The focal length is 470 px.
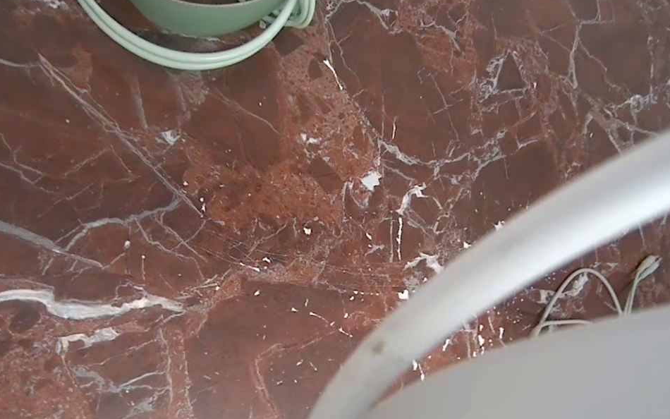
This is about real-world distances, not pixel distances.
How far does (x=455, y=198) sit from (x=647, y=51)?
412mm

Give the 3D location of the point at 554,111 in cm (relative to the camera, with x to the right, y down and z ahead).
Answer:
(24.8, -10.1, 56.9)

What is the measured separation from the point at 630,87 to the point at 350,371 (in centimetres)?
71.1

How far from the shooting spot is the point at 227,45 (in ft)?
1.251

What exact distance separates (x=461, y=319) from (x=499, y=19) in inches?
21.35

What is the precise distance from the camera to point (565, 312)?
526mm

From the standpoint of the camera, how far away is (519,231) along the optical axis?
0.063 m

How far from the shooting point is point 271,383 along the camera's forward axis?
348 millimetres

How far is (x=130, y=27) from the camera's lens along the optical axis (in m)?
0.347

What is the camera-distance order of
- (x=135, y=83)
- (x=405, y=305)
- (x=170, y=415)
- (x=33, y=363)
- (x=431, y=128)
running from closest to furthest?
(x=405, y=305) < (x=33, y=363) < (x=170, y=415) < (x=135, y=83) < (x=431, y=128)

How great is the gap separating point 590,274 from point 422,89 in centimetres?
28.7

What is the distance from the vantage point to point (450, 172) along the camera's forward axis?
18.71 inches

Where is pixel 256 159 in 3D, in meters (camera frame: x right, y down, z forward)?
(-0.063, -0.035, 0.376)

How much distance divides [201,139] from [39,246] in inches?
5.11

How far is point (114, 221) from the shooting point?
12.44 inches

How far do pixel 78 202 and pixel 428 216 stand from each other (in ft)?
0.967

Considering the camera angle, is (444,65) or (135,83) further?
(444,65)

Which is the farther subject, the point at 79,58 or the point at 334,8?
the point at 334,8

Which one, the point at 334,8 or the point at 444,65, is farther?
the point at 444,65

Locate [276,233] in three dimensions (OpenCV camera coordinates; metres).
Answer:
(-0.047, 0.019, 0.373)

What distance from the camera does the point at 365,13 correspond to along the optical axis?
45.6 cm

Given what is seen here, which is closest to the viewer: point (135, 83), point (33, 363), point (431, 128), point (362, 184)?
point (33, 363)

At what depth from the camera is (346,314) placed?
39.0 centimetres
